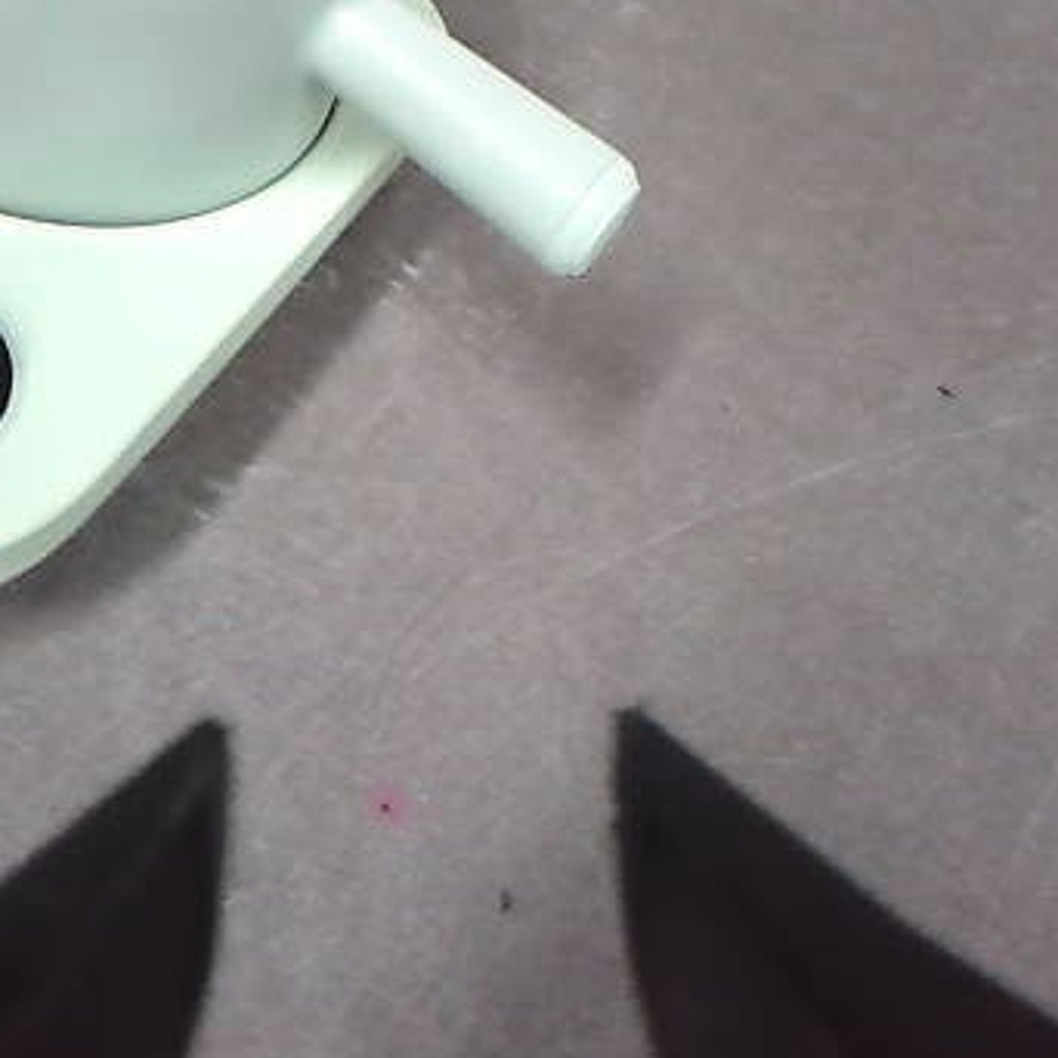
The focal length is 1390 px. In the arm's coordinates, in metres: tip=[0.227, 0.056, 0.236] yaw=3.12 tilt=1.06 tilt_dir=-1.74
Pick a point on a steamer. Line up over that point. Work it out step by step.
Steamer: pixel (69, 1)
Where the gripper would land: below the image
Error right in the image ≈ -0.056 m
Error up in the image ≈ 0.194 m
Image right, in the arm's axes = (cos(yaw), sin(yaw)) = (cos(3.12), sin(3.12)) = (-1.000, 0.022)
Image up, in the arm's axes = (-sin(yaw), cos(yaw)) = (-0.022, -1.000)
Move = error right × image right + error up × image up = -0.056 × (-1.000, 0.022) + 0.194 × (-0.022, -1.000) = (0.052, -0.195) m
Goal = tip + move = (0.227, 0.056) + (0.052, -0.195) = (0.279, -0.139) m
Distance to move = √(0.052² + (-0.195)²) = 0.202 m
Lined up already (within 0.02 m)? 0.202 ≥ 0.02, so no
